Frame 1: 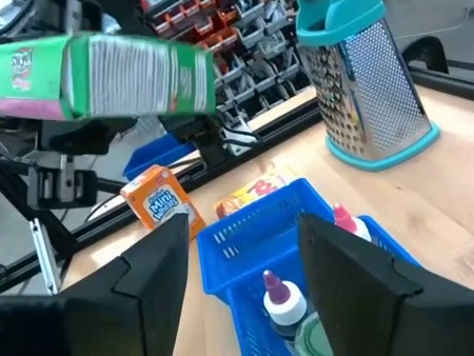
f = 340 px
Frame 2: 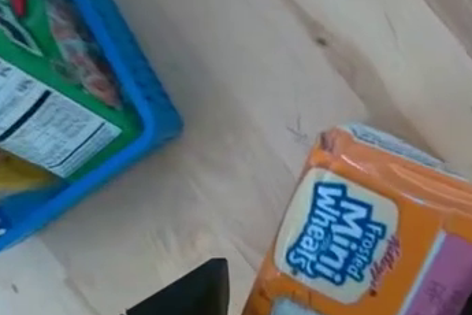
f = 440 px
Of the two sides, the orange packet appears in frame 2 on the right.
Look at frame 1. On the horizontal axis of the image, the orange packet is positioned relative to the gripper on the left.
